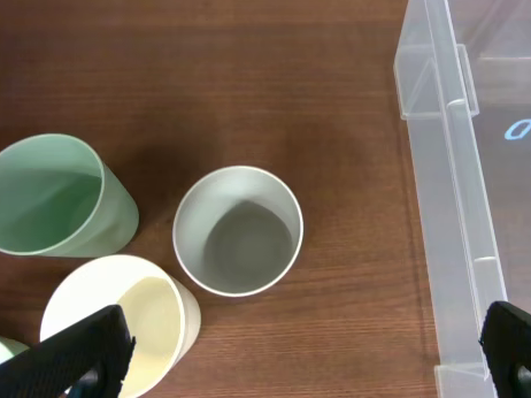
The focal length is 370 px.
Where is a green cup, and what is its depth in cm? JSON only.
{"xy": [52, 206], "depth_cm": 28.2}
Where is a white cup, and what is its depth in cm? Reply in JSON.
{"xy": [238, 223], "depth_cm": 30.0}
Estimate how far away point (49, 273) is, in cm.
29.3
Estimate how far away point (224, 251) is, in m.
0.29
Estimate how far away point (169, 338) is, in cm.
27.6
